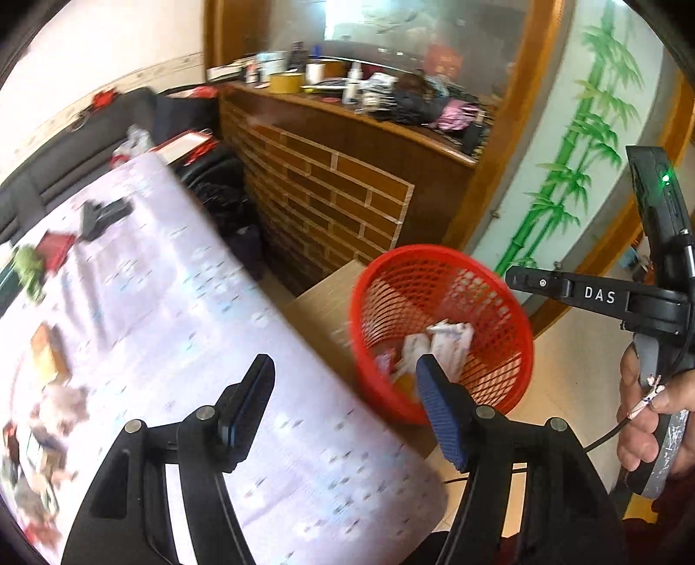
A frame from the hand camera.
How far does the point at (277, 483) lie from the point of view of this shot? 6.7 in
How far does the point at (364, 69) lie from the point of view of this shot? 21.0 in
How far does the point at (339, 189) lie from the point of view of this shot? 25.2 in
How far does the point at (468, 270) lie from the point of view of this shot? 12.0 in
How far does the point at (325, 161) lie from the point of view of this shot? 23.9 in
